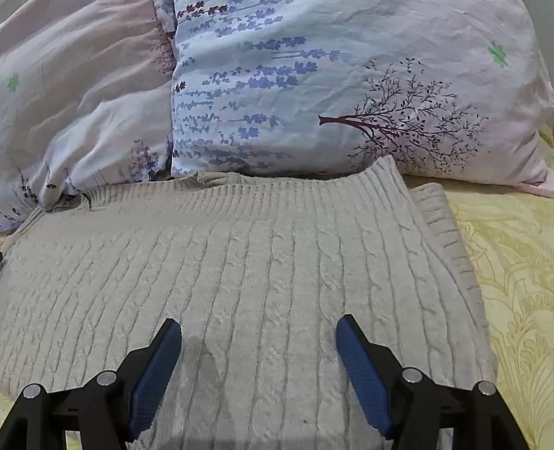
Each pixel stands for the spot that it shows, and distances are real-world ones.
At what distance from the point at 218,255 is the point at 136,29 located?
26.0cm

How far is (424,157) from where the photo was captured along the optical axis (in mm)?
204

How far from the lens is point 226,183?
0.784ft

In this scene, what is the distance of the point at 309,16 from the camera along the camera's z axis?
0.169 m

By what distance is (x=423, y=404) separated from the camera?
0.057 m

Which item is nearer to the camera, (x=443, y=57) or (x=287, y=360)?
(x=287, y=360)

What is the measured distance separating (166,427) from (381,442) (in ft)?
0.296

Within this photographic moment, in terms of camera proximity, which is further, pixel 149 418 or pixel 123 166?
pixel 123 166

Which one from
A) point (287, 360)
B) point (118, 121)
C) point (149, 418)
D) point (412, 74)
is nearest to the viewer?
point (149, 418)

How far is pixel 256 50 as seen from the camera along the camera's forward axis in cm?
19.1

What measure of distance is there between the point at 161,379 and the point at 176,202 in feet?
0.619

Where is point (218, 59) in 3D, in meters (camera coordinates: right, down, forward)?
(-0.047, -0.142, 0.204)

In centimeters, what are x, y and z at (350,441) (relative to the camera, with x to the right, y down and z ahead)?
(3.1, 8.2, 8.1)

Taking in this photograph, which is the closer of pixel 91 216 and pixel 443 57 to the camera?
pixel 443 57

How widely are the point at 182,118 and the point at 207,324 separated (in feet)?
0.623

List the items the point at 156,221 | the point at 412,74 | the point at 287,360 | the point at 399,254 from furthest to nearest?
1. the point at 156,221
2. the point at 412,74
3. the point at 399,254
4. the point at 287,360

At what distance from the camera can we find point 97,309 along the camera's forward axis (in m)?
0.143

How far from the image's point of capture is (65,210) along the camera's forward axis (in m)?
0.291

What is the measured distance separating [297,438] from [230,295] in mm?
81

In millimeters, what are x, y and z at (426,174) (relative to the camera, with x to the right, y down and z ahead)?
(133, -47, 222)

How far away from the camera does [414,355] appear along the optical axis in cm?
10.1

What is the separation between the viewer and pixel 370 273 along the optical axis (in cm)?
14.0

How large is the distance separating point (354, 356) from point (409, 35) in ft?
0.708
